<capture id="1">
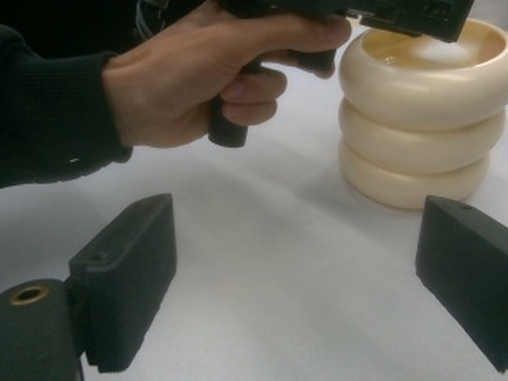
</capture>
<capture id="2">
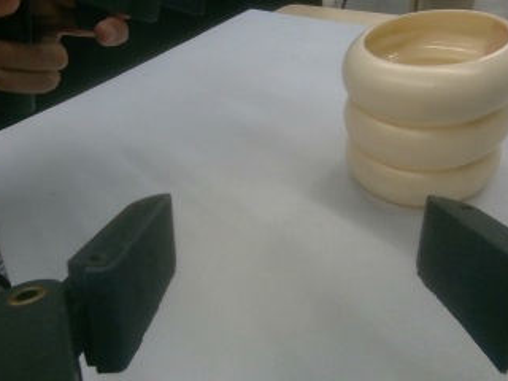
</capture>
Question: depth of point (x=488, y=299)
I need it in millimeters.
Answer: 71 mm

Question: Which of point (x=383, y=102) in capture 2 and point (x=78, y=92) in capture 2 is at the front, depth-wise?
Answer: point (x=383, y=102) in capture 2

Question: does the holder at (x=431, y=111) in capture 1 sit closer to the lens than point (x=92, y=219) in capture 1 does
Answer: yes

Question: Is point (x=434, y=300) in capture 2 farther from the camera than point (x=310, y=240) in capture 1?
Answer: no

